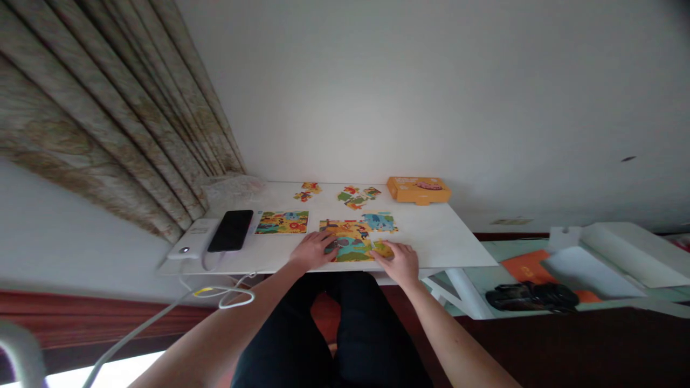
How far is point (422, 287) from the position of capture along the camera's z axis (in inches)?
15.18

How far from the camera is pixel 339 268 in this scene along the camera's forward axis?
0.435 m

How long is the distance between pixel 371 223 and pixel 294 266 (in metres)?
0.293

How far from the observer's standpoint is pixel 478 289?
26.20 inches

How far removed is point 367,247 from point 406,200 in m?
0.308

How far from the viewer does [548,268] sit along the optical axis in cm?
61.7

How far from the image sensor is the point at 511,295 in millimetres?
620

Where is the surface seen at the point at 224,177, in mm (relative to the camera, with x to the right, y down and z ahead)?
(-364, -70, 520)

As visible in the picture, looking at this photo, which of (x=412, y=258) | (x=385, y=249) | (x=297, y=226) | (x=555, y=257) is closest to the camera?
(x=412, y=258)

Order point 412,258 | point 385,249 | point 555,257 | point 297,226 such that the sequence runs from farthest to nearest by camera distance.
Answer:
point 555,257 → point 297,226 → point 385,249 → point 412,258

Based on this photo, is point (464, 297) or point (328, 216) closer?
point (328, 216)

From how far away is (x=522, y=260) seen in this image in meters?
0.745

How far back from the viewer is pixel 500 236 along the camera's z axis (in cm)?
136.4

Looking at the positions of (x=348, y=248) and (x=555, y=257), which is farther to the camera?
(x=555, y=257)

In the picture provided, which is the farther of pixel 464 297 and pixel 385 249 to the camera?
pixel 464 297

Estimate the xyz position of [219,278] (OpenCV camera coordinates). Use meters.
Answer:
(-0.327, 0.296, 0.446)

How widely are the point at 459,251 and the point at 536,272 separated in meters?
0.481

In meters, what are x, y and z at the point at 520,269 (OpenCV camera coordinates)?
(0.735, 0.411, 0.692)

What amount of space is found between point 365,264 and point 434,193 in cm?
46.3

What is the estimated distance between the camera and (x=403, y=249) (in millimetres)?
453

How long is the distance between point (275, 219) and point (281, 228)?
5.4 centimetres

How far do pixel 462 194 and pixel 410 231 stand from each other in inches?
31.22

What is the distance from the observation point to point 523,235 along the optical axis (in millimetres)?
1361
